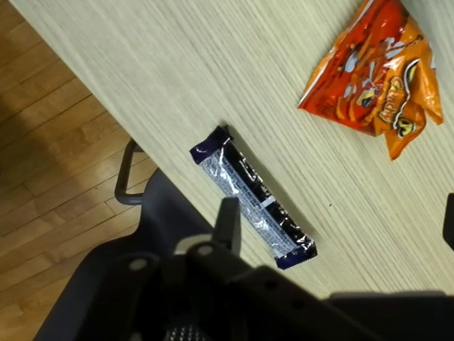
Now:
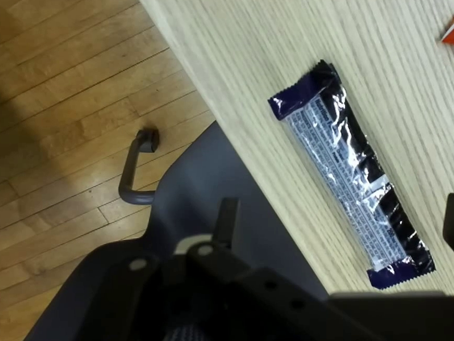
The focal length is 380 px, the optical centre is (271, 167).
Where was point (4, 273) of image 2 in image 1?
[30, 263]
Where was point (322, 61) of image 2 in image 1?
[219, 126]
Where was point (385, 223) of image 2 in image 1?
[277, 226]
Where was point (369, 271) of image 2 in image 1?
[275, 258]
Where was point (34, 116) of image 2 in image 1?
[40, 126]
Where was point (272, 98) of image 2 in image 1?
[193, 149]
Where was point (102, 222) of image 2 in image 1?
[109, 214]
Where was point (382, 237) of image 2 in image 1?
[276, 236]
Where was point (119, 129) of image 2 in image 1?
[115, 132]
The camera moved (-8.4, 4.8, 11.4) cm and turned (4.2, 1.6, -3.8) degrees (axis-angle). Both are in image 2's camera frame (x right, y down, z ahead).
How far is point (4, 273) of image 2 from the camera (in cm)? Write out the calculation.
Same point in image 1: (30, 263)
Lens distortion: small
Corrected for the turn = (30, 263) rotated by (-4.2, -1.6, 3.8) degrees = (3, 278)
Parallax in y = 278 - 273 = 5 px, too small to triangulate
Estimated depth ≈ 117.5 cm
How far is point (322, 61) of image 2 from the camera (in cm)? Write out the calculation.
Same point in image 1: (219, 126)
Lens distortion: small
Corrected for the turn = (219, 126) rotated by (-4.2, -1.6, 3.8) degrees = (210, 150)
Parallax in x = 210 - 322 = -112 px
Pixels from centre = 210 - 271 = -61 px
Depth = (focal length * move right - pixels from centre * move ahead) / parallax = (380 * (-8.4) - (-61) * 11.4) / (-112) = (-3192 - (-695.4)) / (-112) = -2496.6 / (-112) = 22.3 cm
